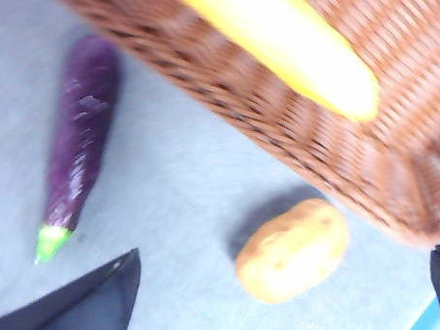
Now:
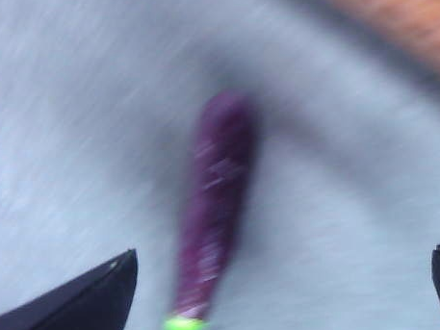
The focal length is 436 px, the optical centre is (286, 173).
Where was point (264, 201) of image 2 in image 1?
[127, 133]
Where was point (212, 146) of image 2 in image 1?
[81, 82]
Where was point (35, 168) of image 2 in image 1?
out of view
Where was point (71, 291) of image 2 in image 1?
on the gripper
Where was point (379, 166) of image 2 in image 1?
hidden
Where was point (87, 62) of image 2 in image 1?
out of view
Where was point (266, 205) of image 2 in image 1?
[129, 137]
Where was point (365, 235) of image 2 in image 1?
[212, 163]
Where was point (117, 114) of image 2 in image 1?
out of view
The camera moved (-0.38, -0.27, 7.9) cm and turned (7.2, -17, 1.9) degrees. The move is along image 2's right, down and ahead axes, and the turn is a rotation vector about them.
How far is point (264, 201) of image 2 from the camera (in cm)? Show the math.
Same point in image 1: (127, 133)
Lens distortion: small
Corrected for the turn = (127, 133) rotated by (-7.2, 17, -1.9) degrees = (263, 192)
Parallax in y = 192 - 201 = -9 px, too small to triangulate
Depth: about 30.5 cm
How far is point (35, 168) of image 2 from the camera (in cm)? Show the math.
Same point in image 1: out of view, so can't triangulate
Depth: about 34.3 cm
